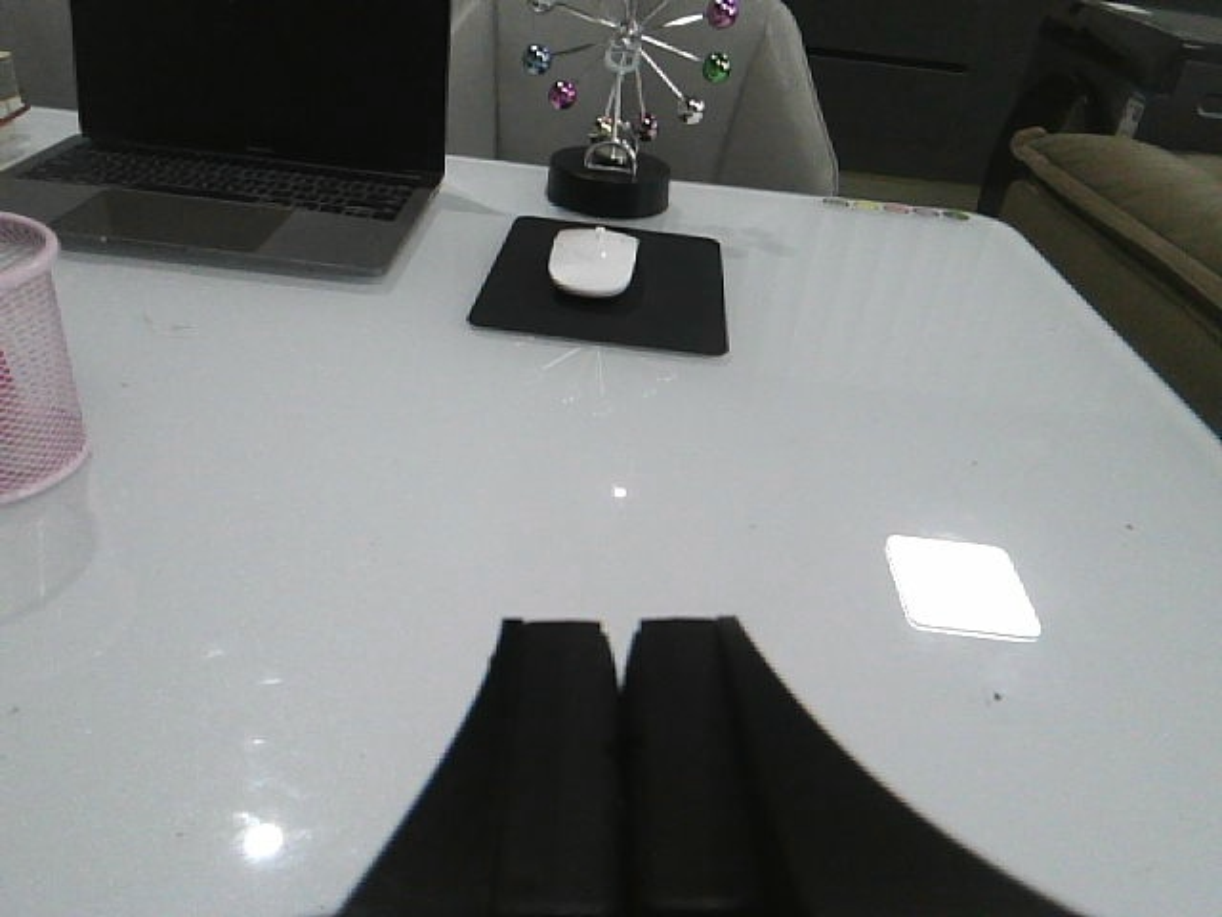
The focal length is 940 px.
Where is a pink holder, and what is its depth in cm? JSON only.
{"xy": [44, 447], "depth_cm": 40.1}
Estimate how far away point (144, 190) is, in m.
0.691
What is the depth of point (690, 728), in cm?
9.5
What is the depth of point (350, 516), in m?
0.412
